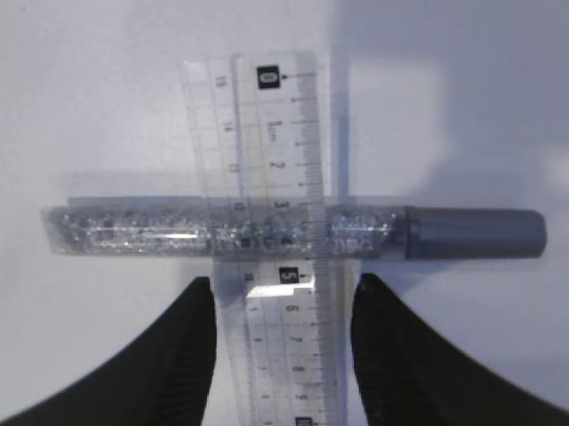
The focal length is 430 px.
> Is the miss distance between the gripper's straight path and the ruler at [280, 168] greater than 0.05 metres? True or false?
False
> In which vertical direction, as seen in the image, should the gripper move to get farther from the silver pen at [293, 231]?
Down
